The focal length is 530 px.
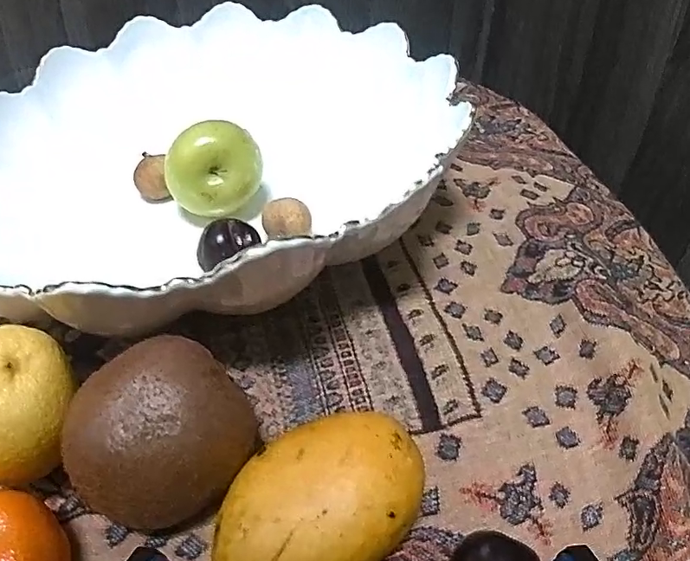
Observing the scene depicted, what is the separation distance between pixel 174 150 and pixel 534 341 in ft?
0.604

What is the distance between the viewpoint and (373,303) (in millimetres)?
232

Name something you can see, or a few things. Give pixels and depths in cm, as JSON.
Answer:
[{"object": "mango", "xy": [317, 517], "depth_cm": 13.2}]

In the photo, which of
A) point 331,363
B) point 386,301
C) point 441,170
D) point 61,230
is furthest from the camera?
point 61,230

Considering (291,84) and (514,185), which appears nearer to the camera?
(514,185)

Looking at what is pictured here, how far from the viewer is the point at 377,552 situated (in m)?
0.135

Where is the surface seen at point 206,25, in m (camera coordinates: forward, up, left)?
(0.342, 0.186, 0.096)

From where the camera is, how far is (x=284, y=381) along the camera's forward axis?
204 millimetres

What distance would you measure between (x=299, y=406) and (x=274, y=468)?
0.168ft

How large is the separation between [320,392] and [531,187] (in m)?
0.185

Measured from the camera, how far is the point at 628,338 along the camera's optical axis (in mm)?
200

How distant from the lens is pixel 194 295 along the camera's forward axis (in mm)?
166

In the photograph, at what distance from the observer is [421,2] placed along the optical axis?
0.528m

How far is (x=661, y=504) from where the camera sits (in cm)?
14.6

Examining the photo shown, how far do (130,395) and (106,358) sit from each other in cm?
7.8

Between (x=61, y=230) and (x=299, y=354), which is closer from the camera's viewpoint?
(x=299, y=354)

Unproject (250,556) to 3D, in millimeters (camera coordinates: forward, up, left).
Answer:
(129, -73, 26)

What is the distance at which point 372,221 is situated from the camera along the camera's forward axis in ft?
0.600
